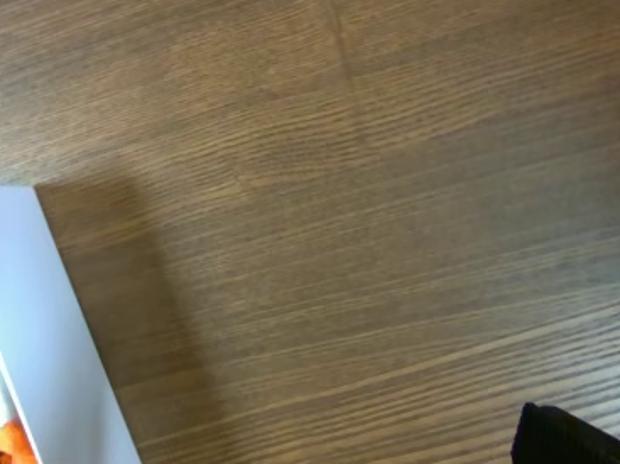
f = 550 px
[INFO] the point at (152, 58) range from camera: 31 centimeters
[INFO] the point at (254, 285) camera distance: 32 centimeters
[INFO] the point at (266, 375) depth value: 32 centimeters
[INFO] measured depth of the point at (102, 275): 31 centimeters
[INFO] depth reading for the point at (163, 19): 31 centimeters
